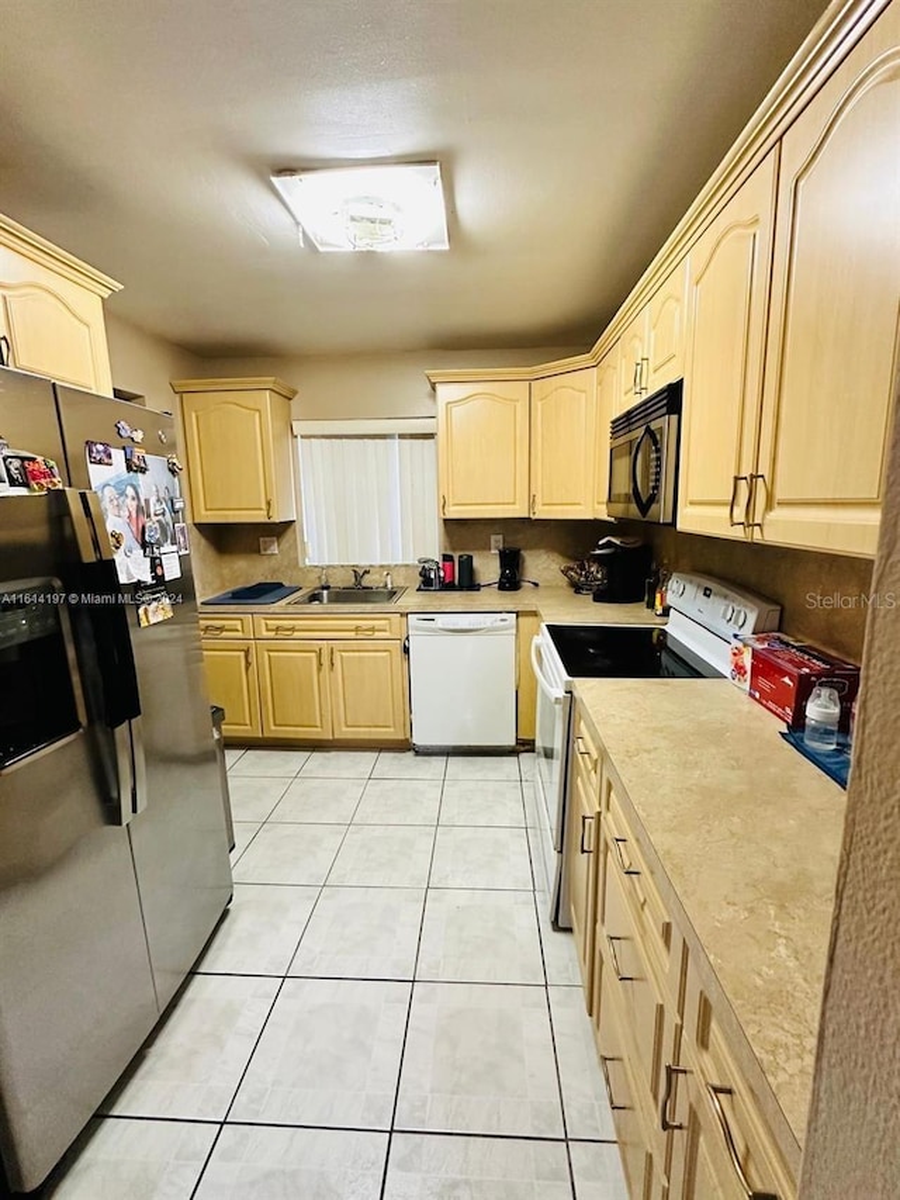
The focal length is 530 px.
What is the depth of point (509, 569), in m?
3.293
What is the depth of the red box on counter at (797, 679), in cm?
129.4
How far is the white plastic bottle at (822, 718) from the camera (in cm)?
118.4
